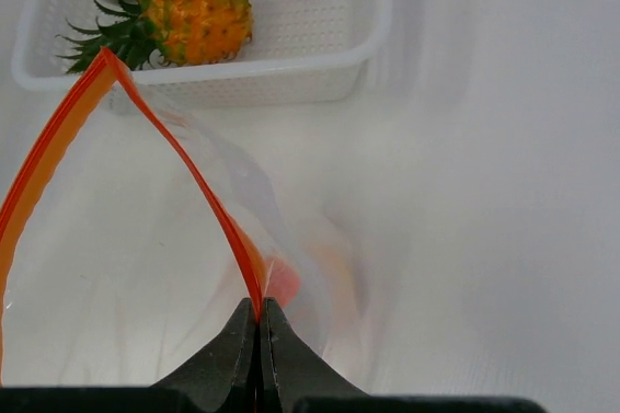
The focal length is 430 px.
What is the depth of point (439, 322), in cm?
35.0
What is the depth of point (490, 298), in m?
0.346
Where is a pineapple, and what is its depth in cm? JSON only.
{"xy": [197, 21], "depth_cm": 38.7}
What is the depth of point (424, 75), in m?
0.414
